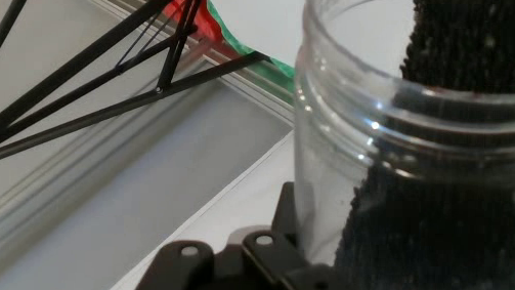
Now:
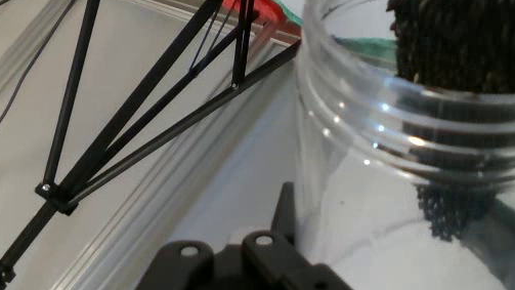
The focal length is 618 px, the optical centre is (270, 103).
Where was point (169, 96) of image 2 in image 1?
[89, 87]
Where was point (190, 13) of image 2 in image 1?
[127, 13]
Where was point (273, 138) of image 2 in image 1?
[184, 151]
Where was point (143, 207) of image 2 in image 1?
[35, 193]
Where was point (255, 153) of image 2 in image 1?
[162, 161]
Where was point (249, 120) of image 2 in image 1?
[164, 128]
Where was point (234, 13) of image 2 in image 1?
[173, 23]
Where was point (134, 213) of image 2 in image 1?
[23, 197]
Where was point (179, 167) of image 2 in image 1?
[82, 160]
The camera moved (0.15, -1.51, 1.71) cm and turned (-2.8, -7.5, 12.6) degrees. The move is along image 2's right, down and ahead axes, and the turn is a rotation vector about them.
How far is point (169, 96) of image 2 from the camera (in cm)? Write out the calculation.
In image 1: (89, 87)
Lens distortion: small
With the camera's turn undone = (89, 87) rotated by (2.8, 7.5, -12.6) degrees = (171, 88)
Shift in y = 88 - 96 = -8 px, too small to triangulate
Depth ≈ 103.9 cm
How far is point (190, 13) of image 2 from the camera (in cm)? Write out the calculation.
In image 1: (127, 13)
Lens distortion: small
With the camera's turn undone = (127, 13) rotated by (2.8, 7.5, -12.6) degrees = (190, 9)
Shift in y = 9 - 13 = -4 px, too small to triangulate
Depth ≈ 158.5 cm
